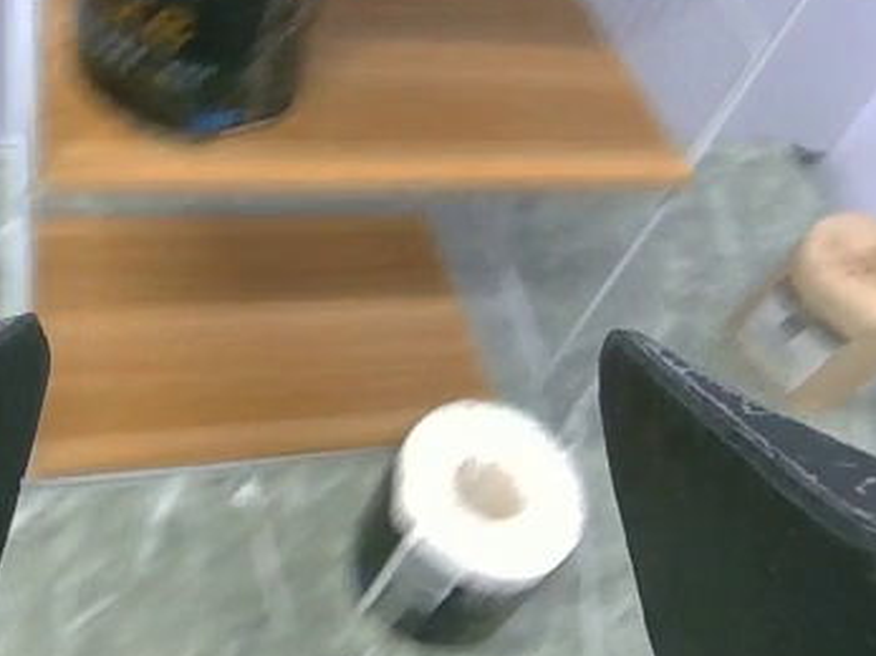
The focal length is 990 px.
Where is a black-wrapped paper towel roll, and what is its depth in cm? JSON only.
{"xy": [475, 513], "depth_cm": 48.9}
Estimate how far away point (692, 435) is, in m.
0.108
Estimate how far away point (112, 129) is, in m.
0.392
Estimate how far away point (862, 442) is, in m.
0.730
